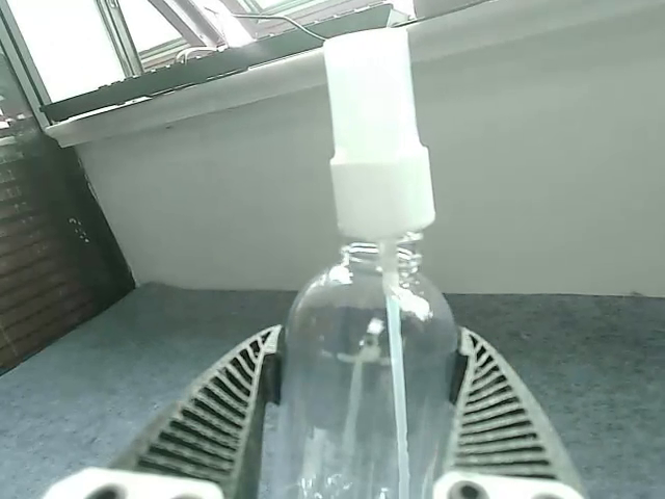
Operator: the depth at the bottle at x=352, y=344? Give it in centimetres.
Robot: 10.7 cm
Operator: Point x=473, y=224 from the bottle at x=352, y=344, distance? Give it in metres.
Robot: 0.380 m
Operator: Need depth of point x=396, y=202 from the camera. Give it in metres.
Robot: 0.096 m
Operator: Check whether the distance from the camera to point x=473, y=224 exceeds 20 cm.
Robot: Yep
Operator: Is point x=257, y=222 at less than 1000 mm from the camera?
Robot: Yep
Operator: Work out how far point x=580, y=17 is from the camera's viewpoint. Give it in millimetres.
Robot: 338 mm
